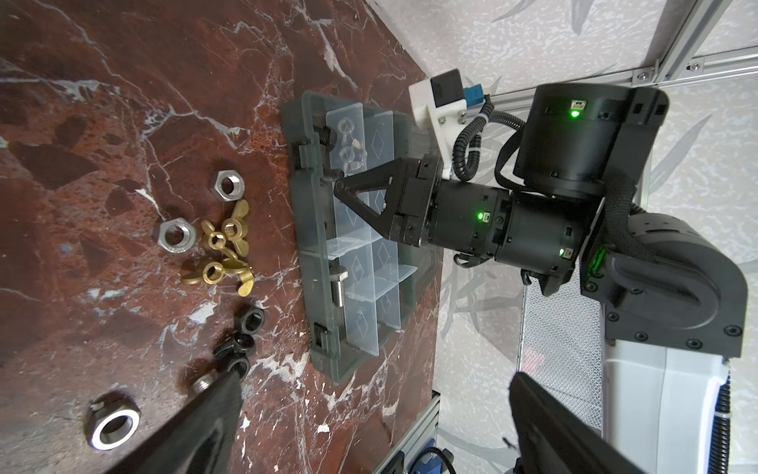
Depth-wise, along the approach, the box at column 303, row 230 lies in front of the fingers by 7.8 inches.
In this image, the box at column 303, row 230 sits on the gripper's left.
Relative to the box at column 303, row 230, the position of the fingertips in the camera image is lower.
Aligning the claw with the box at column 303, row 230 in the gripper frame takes 3.0 inches to the left and 1.4 inches down.
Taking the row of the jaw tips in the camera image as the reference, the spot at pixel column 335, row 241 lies above it.
